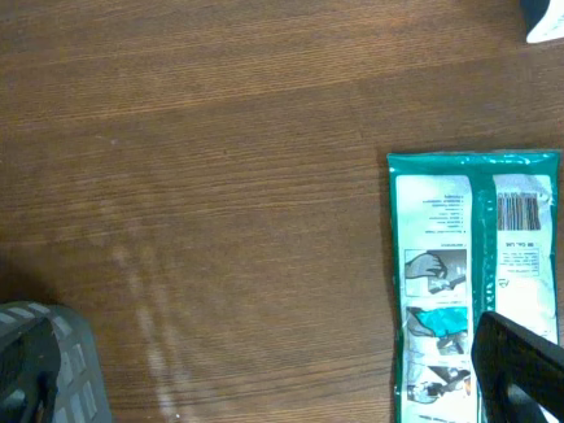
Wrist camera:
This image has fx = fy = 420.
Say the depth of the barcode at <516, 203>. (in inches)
13.7 in

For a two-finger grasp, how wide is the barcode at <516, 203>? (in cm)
3.4 cm

